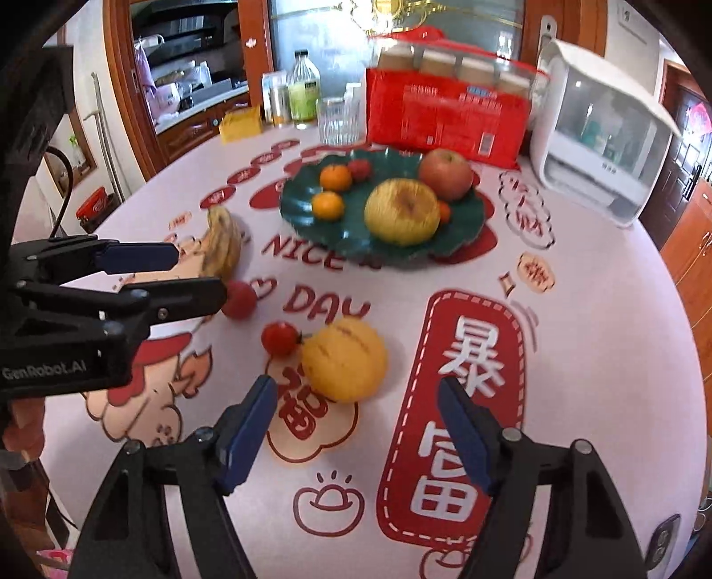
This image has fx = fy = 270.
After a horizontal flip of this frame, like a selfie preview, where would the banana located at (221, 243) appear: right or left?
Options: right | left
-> right
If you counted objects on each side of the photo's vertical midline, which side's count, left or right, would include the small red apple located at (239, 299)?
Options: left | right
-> left
